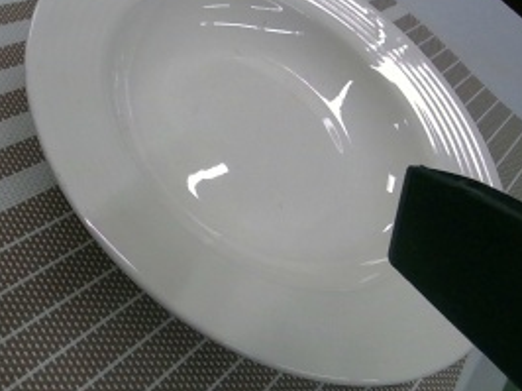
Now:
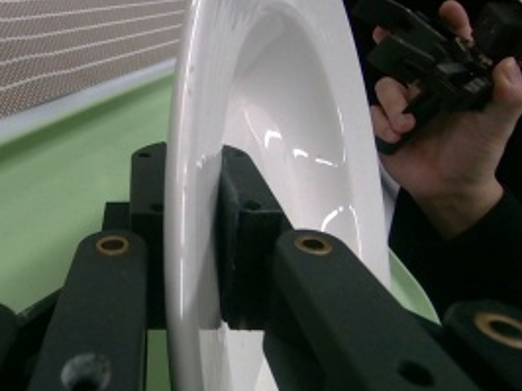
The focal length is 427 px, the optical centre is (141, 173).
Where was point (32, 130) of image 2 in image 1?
out of view
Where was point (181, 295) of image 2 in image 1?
moved
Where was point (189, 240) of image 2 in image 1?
moved
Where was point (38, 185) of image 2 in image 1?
out of view
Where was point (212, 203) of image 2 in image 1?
moved
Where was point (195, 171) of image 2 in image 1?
moved
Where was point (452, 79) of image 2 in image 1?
out of view
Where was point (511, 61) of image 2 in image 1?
out of view
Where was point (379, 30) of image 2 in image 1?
out of view
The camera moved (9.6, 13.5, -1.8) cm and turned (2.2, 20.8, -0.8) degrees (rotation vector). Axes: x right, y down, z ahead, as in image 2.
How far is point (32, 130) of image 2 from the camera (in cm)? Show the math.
Same point in image 1: out of view, so can't triangulate
Depth by eye: about 17.6 cm
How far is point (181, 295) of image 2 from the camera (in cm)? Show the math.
Same point in image 1: it moved, so can't triangulate
Depth by eye: about 7.2 cm
